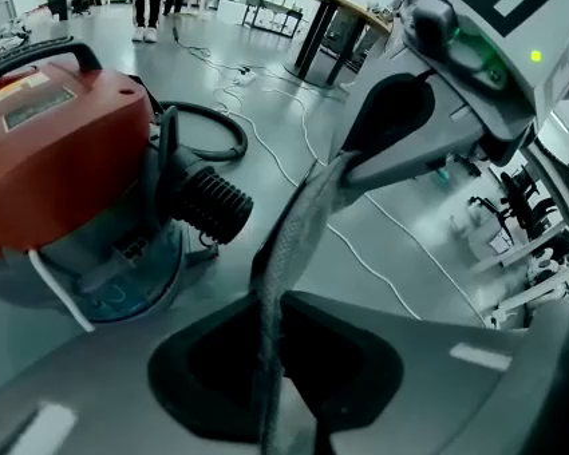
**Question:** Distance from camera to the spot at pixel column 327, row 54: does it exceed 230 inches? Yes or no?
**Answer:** No.

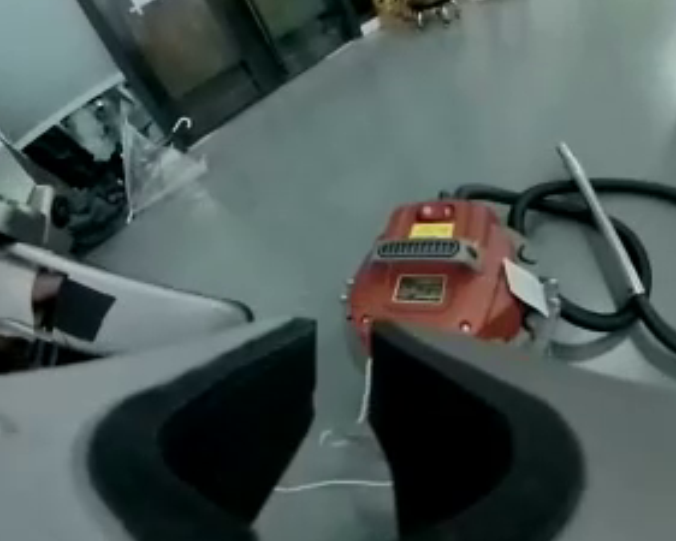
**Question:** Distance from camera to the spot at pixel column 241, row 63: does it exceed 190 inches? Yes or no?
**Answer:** No.

